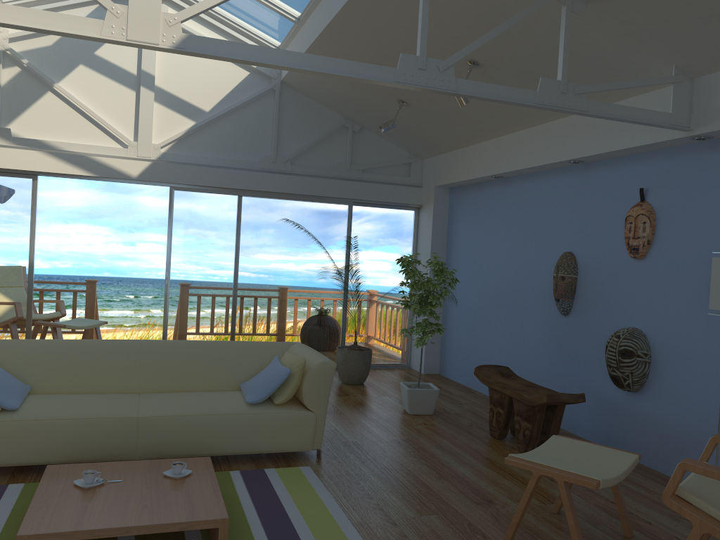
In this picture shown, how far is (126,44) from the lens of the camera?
2.79 metres

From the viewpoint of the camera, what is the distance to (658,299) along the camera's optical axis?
14.1 ft

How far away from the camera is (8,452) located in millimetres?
3431

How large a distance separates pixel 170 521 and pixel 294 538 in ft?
2.05

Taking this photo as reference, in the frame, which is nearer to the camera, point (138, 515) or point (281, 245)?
point (138, 515)

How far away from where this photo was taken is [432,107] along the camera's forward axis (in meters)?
5.95

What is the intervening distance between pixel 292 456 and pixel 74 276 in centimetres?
982

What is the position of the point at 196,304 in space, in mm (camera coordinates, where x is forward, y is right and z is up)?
(6799, -1783, -380)

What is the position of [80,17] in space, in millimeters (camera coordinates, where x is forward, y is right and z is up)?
(2722, -1220, 1103)

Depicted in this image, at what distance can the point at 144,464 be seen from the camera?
10.5 ft

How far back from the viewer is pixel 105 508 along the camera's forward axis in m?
2.65

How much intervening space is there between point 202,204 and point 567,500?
16.7ft

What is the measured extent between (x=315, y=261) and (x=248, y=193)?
108cm

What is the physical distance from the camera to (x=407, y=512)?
130 inches

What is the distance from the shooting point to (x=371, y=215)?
7.47 meters

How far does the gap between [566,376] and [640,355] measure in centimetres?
94

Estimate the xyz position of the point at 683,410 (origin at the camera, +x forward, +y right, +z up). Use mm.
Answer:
(4053, 2100, -916)

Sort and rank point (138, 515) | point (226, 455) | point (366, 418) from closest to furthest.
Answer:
point (138, 515) → point (226, 455) → point (366, 418)

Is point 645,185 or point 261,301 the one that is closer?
point 645,185

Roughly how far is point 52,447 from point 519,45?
12.8 ft

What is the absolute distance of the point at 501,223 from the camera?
20.4ft

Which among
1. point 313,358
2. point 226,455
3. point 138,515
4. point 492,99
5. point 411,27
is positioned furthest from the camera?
point 411,27
